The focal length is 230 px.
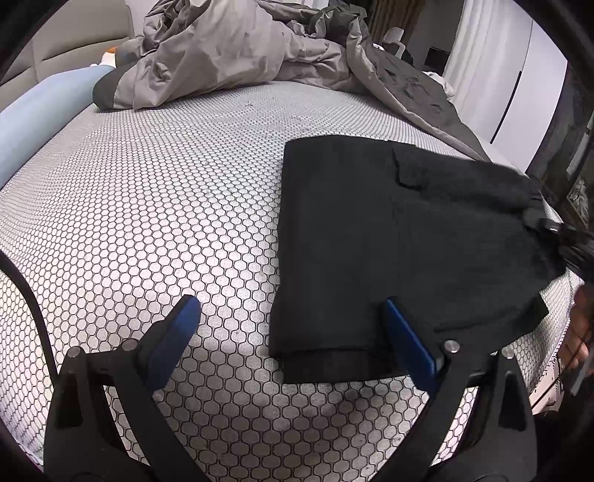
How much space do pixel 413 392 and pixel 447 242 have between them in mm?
133

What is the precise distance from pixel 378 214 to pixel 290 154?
122 mm

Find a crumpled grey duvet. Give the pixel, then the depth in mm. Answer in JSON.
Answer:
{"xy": [229, 51], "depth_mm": 393}

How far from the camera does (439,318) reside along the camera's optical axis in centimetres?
13.2

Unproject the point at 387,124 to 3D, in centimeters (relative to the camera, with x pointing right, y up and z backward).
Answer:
(27.0, 30.6, -54.1)

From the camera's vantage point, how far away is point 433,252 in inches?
6.60

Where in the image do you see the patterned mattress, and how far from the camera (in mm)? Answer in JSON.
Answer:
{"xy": [167, 207], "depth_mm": 217}

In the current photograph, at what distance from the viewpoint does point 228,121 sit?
1.247ft

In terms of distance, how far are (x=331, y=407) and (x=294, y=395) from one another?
2.8 cm

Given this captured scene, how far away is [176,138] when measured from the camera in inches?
12.35

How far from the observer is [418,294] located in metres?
0.146

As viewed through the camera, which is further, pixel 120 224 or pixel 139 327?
pixel 120 224

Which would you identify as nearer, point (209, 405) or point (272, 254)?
point (209, 405)

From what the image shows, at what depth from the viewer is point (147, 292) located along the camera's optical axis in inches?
6.08

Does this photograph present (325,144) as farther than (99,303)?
Yes

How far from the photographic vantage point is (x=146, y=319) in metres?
0.140

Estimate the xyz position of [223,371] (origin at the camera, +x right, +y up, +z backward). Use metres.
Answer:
(-0.044, -0.091, -0.130)

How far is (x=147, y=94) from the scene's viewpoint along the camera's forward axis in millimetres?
377

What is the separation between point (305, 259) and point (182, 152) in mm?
246
